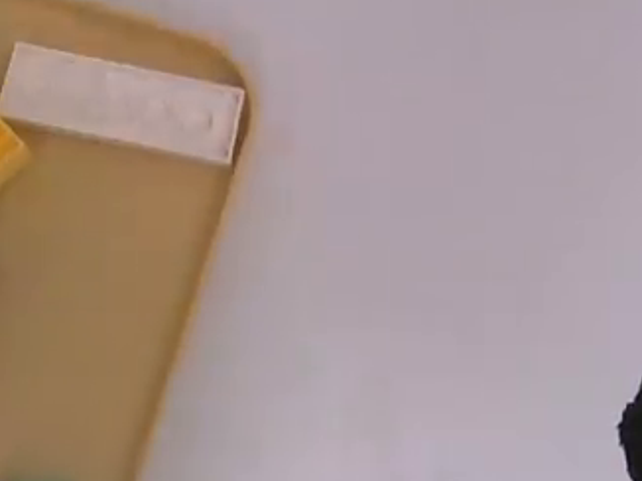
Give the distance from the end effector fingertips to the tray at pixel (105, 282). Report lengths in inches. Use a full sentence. The gap from the gripper tips to the tray at pixel (105, 282) is around 8.7 inches.
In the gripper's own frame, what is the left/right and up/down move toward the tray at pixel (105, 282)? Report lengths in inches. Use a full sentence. Aligning the claw with the tray at pixel (105, 282) in gripper coordinates takes 2.3 inches left and 4.6 inches down.
